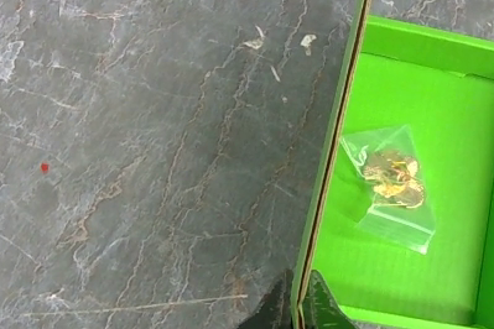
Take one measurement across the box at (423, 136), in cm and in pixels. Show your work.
Real span ≈ 12.9 cm
Edges: (396, 326), (439, 31)
Apparent span = sqrt((439 - 396)^2 + (326 - 31)^2) = 298 px
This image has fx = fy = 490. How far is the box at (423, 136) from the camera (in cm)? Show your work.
Depth = focal length * real span / apparent span = 490 * 12.9 / 298 = 21.2 cm
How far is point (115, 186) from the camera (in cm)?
21.0
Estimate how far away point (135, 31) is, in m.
0.222
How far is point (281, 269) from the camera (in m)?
0.212
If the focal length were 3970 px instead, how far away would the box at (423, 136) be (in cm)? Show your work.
Depth = focal length * real span / apparent span = 3970 * 12.9 / 298 = 171.9 cm
